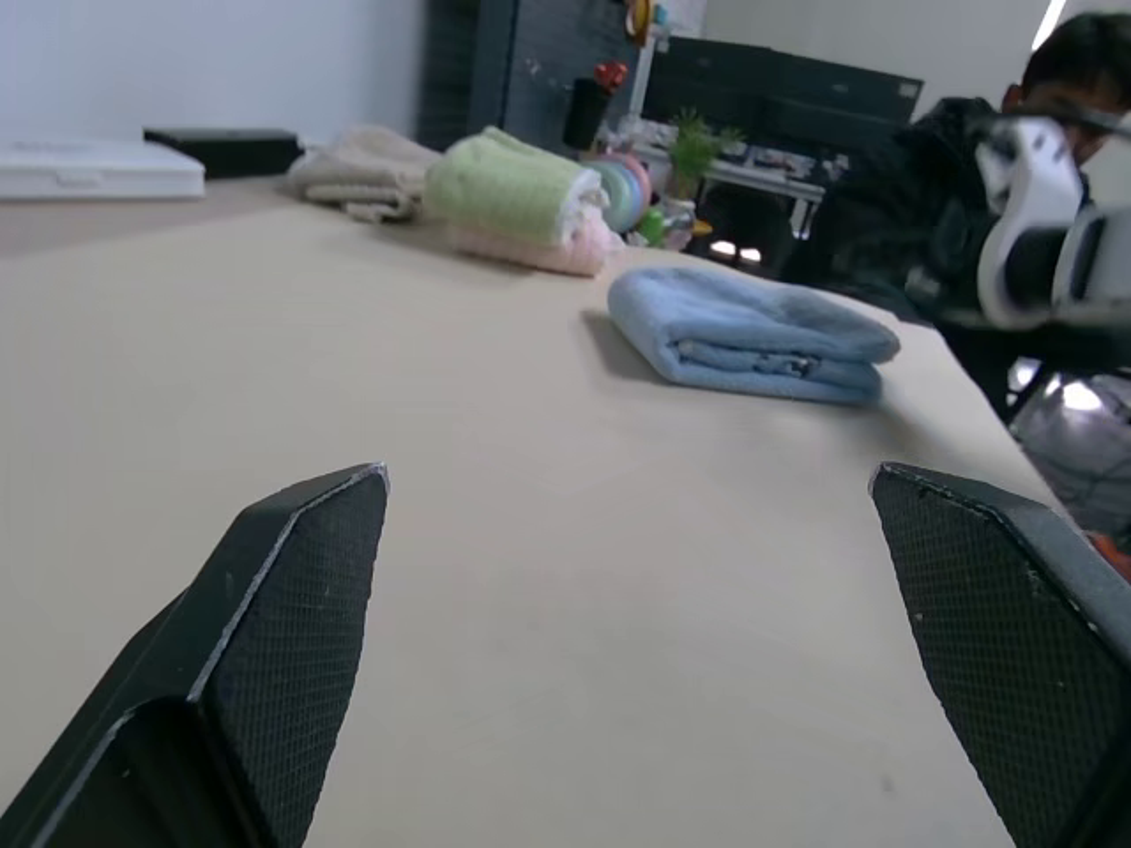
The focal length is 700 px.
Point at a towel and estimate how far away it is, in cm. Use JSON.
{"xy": [720, 331], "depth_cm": 40.7}
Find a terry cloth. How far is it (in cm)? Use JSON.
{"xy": [500, 186], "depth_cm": 54.7}
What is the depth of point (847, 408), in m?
0.418
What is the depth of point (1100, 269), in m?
0.310
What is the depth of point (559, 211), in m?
0.538
